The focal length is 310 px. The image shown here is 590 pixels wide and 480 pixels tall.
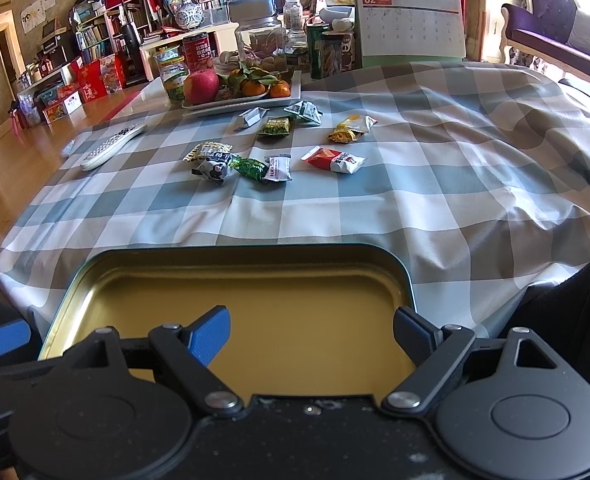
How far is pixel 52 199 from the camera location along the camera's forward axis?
46.3cm

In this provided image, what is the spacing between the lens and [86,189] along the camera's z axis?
1.490 ft

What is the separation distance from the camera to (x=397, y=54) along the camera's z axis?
1.826 feet

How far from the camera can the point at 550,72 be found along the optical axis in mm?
1724

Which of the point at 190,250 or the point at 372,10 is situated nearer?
the point at 190,250

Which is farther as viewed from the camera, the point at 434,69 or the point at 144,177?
the point at 434,69

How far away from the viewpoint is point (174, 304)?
261 millimetres

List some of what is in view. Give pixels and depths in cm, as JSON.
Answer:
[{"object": "desk calendar", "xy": [410, 26], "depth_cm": 51.9}, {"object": "gold-lined tin tray", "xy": [239, 252], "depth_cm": 25.7}, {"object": "white remote", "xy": [111, 146], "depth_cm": 51.8}]

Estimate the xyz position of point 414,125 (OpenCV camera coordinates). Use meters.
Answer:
(0.194, -0.188, 0.460)

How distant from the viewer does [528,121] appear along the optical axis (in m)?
0.394

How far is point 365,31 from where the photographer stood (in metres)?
0.530

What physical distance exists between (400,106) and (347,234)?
348 mm

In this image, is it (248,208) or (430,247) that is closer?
(430,247)

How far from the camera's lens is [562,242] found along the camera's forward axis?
0.856 feet

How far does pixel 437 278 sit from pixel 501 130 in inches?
14.49

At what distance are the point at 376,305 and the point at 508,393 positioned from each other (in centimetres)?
18.6

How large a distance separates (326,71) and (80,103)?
3008mm

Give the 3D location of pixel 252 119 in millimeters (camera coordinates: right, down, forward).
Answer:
(-77, -210, 519)
